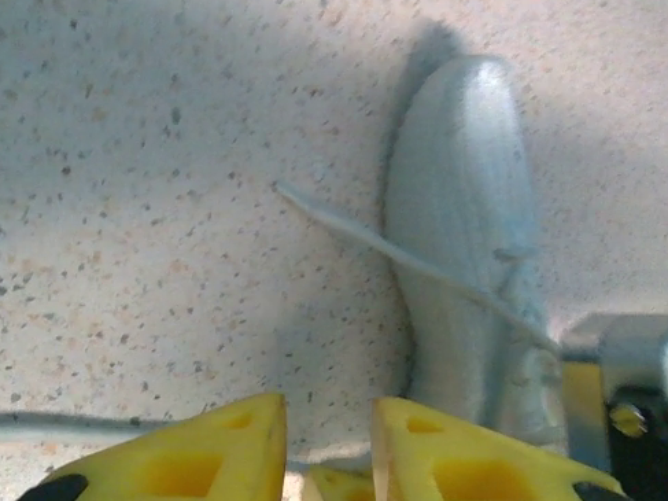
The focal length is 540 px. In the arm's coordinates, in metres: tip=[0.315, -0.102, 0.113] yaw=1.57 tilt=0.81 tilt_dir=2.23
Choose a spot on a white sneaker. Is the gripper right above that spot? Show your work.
White sneaker: pixel (460, 201)
Going straight down, the gripper lands at: (125, 328)
Error right in the picture: about 0.128 m
Error up in the picture: about 0.045 m
Picture right, in the arm's axes = (cos(yaw), sin(yaw)) = (cos(1.57), sin(1.57)) = (0.001, 1.000)
Picture up, in the arm's axes = (-sin(yaw), cos(yaw)) = (-1.000, 0.001)
Move = error right * picture right + error up * picture up = 0.128 * (0.001, 1.000) + 0.045 * (-1.000, 0.001) = (-0.045, 0.128) m
Target = tip + move = (0.315, -0.102) + (-0.045, 0.128) = (0.270, 0.026) m
Distance to move = sqrt((-0.045)^2 + 0.128^2) = 0.136 m
Lined up (within 0.02 m)? 0.136 >= 0.02, so no
